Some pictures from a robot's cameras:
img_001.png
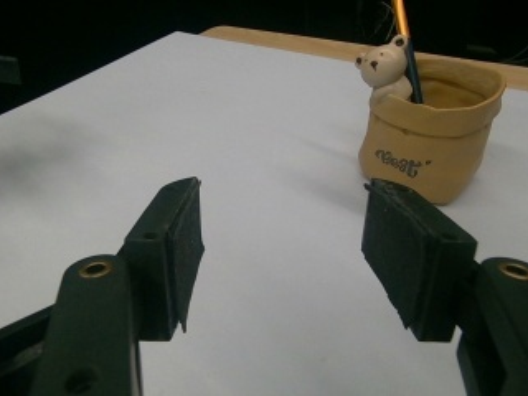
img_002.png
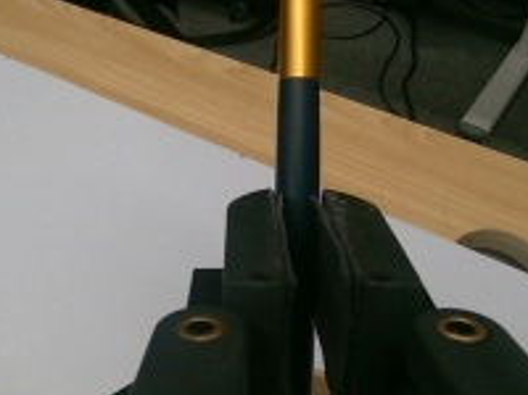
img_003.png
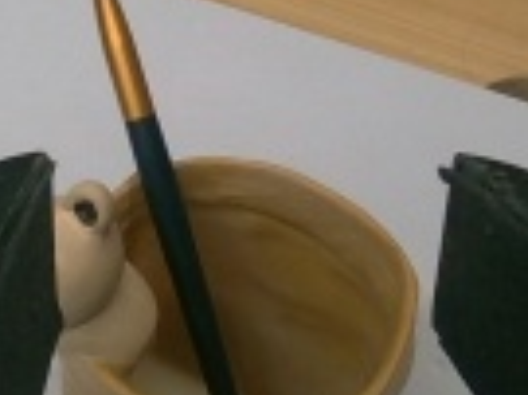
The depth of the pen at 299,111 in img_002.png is ninety millimetres.
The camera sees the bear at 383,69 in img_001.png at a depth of two hundred nineteen millimetres.
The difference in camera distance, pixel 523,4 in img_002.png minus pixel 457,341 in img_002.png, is one thousand seven hundred fifty-eight millimetres.
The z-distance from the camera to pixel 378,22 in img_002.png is one thousand seven hundred seventy-seven millimetres.
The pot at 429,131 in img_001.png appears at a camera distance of two hundred eighteen millimetres.
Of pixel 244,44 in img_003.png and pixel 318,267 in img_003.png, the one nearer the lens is pixel 318,267 in img_003.png.
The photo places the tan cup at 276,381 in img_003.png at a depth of two hundred thirty-six millimetres.
